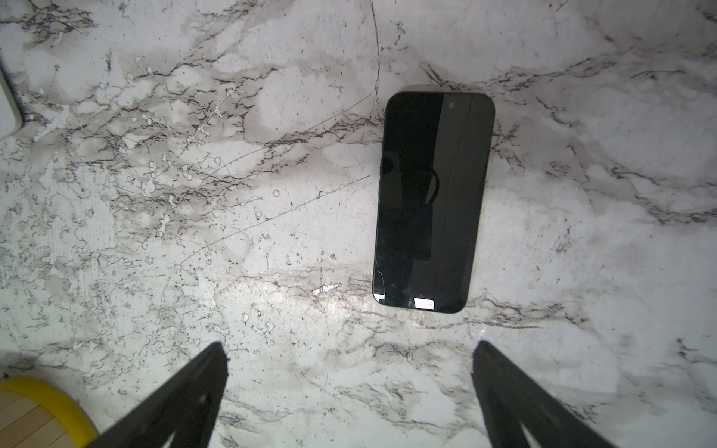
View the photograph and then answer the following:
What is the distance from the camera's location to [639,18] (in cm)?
15.4

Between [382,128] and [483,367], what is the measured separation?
145 mm

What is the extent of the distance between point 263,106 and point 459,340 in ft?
0.746

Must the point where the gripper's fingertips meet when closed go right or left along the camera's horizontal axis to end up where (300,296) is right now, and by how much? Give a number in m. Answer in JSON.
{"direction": "left", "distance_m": 0.038}

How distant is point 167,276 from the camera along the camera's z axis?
0.726 feet

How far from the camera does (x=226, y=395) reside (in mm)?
233

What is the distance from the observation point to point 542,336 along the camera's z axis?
0.190 metres

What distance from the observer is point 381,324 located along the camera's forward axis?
8.02 inches

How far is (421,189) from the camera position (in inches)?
6.87

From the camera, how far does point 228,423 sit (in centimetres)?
23.8

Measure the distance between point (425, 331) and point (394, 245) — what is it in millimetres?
74

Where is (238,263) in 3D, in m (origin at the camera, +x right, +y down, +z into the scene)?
(-0.091, 0.038, 0.210)

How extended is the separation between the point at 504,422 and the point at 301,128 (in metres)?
0.184

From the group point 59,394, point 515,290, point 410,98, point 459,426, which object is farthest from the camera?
point 59,394

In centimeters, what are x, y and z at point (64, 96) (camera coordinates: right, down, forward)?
(-23.8, -9.3, 20.9)

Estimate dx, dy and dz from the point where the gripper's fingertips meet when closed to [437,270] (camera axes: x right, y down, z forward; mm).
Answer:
(67, -12, 88)

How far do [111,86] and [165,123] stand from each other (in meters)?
0.054

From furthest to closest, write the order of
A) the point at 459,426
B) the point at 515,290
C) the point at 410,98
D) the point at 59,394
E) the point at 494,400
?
the point at 59,394
the point at 459,426
the point at 515,290
the point at 410,98
the point at 494,400

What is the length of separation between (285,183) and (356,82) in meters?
0.087

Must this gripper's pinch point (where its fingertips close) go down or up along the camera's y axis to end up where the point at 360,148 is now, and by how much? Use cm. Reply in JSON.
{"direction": "up", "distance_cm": 9.6}

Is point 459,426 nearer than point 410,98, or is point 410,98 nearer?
point 410,98

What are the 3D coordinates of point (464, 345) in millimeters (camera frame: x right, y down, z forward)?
(92, 97, 198)

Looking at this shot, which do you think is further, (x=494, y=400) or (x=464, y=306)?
(x=464, y=306)

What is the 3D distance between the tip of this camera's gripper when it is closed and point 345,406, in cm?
16.5

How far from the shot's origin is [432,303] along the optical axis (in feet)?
0.615

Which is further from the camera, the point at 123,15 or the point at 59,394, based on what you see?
the point at 59,394

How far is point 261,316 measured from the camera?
0.707ft
